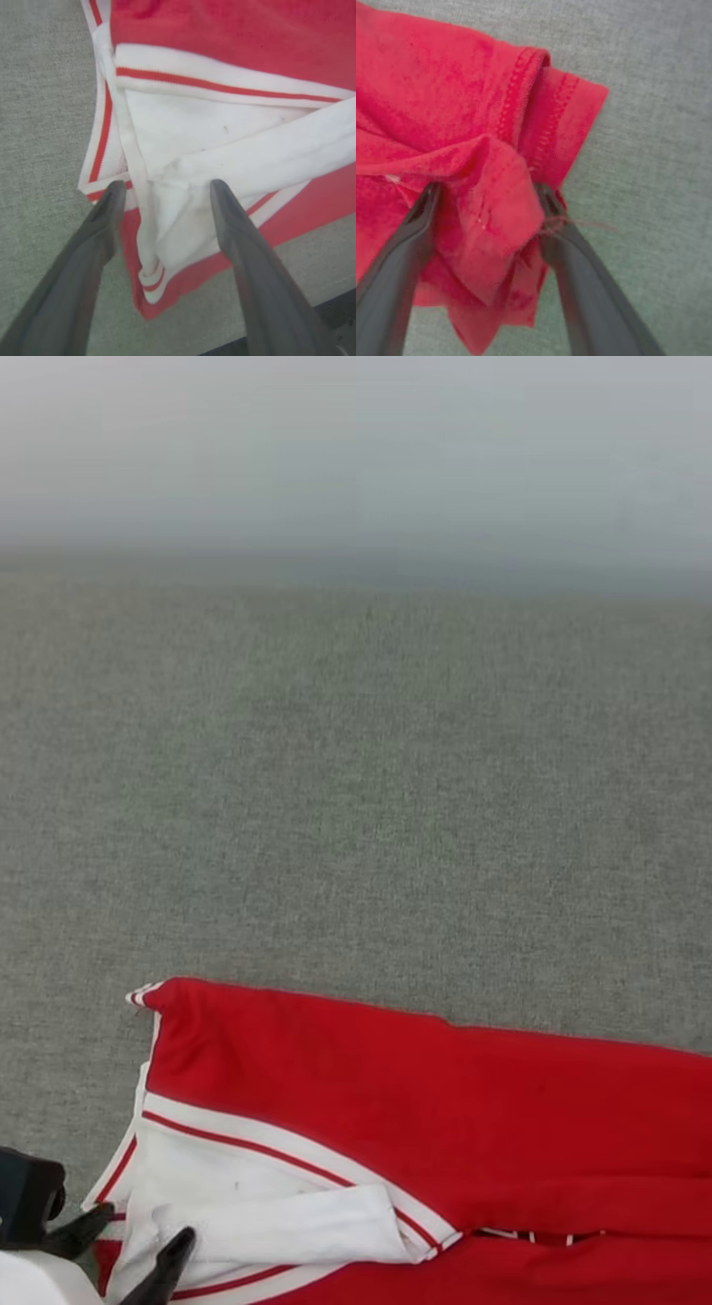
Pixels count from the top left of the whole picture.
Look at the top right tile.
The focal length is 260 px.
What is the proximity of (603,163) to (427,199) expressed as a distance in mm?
71

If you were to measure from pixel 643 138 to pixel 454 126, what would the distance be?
7.6cm

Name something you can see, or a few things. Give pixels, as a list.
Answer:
- red hem [496,218]

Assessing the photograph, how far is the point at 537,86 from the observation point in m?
0.097

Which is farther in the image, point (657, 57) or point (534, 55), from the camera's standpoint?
point (657, 57)

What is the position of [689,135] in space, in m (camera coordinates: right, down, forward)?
(0.060, -0.017, 0.112)

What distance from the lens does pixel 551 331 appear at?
0.109 m

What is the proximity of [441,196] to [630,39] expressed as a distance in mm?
101

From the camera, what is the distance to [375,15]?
0.102m

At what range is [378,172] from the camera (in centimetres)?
9.3

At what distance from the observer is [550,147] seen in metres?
0.100

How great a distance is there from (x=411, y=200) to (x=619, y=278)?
0.090 metres

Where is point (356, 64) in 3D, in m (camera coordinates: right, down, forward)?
(-0.076, -0.050, 0.096)

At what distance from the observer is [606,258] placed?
0.110m

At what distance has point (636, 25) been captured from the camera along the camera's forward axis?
11.4 cm

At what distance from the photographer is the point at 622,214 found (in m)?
0.110
